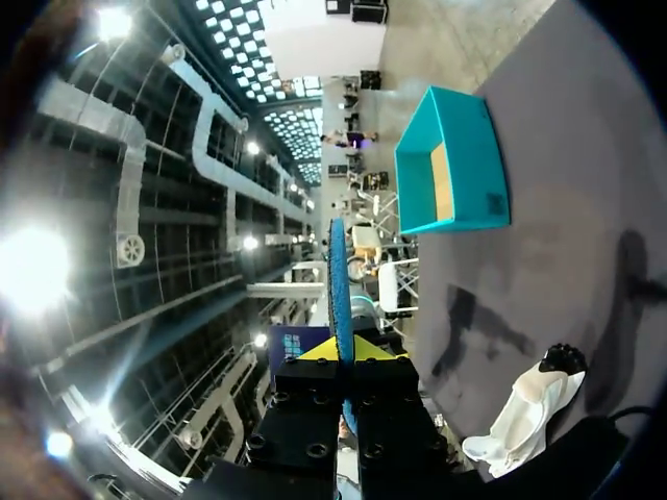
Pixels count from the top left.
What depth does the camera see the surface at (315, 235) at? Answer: Approx. 724 cm.
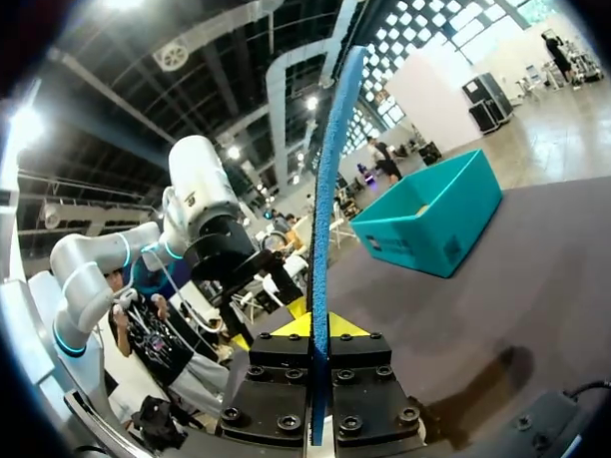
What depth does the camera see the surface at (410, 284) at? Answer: Approx. 40 cm.
